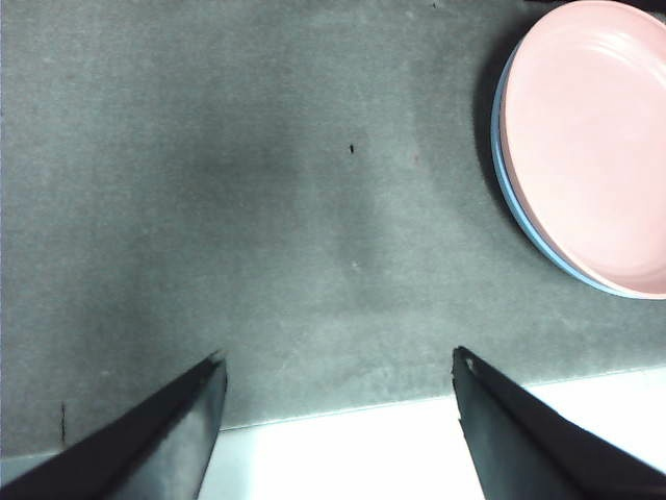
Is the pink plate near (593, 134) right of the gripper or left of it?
Right
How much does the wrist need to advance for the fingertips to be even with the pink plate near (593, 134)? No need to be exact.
23 cm
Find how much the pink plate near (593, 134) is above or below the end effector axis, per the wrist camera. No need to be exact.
Up 3 cm
